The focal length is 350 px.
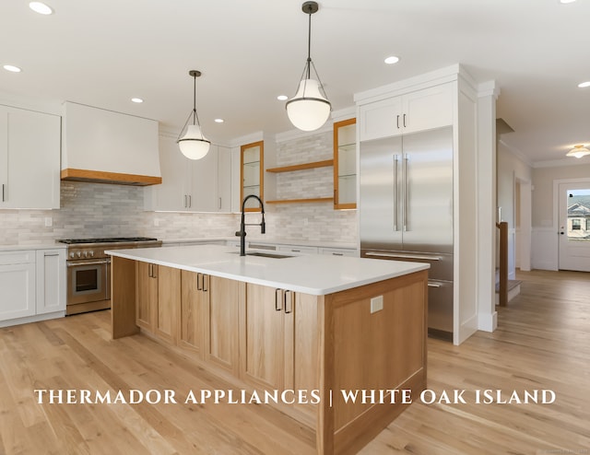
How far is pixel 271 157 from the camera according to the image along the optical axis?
5.73 m

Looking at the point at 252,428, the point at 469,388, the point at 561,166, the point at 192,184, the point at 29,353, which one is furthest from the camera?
the point at 561,166

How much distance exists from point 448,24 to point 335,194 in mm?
2331

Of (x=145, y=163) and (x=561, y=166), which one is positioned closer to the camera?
(x=145, y=163)

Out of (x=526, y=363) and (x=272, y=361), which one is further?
(x=526, y=363)

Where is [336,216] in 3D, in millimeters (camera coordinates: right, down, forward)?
(600, -155, 5141)

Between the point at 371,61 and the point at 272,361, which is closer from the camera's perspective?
the point at 272,361

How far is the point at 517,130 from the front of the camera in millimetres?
5379

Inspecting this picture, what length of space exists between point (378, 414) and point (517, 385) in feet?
4.01

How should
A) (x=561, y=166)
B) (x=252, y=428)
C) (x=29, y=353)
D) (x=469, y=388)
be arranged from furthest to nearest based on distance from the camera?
(x=561, y=166), (x=29, y=353), (x=469, y=388), (x=252, y=428)

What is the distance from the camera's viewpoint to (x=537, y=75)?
3.35 metres

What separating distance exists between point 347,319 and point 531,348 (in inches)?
96.9

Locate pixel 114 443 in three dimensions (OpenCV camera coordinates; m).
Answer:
(-0.93, 1.11, 1.81)

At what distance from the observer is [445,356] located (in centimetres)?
297

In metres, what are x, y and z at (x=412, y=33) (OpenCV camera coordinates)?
(0.88, -1.46, 2.64)

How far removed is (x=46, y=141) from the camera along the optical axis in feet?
13.6

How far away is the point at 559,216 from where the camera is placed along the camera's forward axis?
8094 mm

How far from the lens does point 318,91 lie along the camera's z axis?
7.29ft

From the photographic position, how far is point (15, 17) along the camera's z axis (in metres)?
2.40

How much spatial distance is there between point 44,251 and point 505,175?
22.9ft

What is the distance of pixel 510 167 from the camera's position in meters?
6.47

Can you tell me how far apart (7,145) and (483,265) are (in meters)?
5.35

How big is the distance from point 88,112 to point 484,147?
4560 millimetres
